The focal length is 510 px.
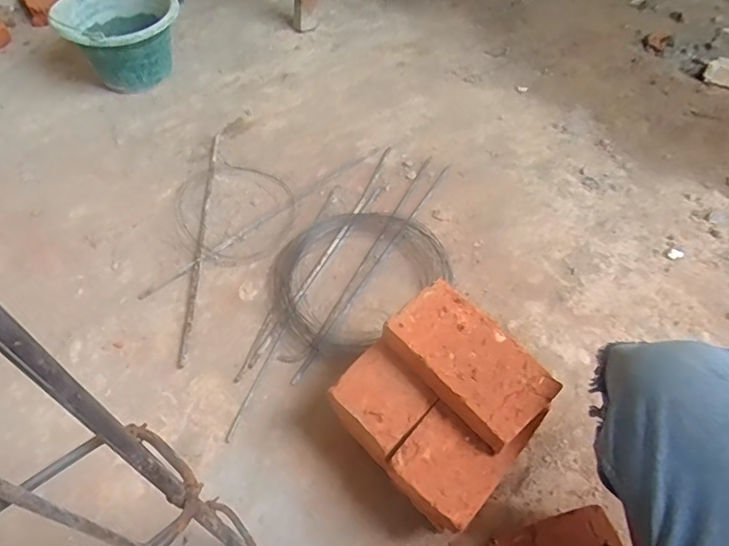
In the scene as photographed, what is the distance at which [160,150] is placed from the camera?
105.6cm

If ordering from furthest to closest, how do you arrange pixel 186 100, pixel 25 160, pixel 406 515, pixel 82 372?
1. pixel 186 100
2. pixel 25 160
3. pixel 82 372
4. pixel 406 515

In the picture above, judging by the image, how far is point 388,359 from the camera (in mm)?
643

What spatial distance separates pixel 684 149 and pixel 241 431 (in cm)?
106.6

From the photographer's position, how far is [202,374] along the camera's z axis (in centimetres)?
77.7

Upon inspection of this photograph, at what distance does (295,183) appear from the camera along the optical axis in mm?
997

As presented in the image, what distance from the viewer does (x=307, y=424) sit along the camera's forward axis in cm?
73.8

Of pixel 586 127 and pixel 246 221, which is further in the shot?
pixel 586 127

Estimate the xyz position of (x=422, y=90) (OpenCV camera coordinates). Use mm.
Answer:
(132, -422, 1175)

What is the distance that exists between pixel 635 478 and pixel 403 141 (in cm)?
79.1

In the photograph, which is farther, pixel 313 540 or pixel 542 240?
pixel 542 240

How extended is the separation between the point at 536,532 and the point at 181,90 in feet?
3.688

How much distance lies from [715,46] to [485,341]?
4.221 feet

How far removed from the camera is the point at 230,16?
136.6cm

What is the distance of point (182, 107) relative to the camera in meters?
1.141

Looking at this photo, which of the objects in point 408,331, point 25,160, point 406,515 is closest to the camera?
point 408,331

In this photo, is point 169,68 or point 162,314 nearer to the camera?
point 162,314

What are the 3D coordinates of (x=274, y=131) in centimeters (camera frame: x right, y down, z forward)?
(-19.6, -30.8, 109.4)

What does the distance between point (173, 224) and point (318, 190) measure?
280mm

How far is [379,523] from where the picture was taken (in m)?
0.671

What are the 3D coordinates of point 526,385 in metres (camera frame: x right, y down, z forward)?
(0.182, 0.127, 0.576)

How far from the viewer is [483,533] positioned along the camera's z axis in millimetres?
665

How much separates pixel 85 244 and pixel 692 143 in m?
1.261
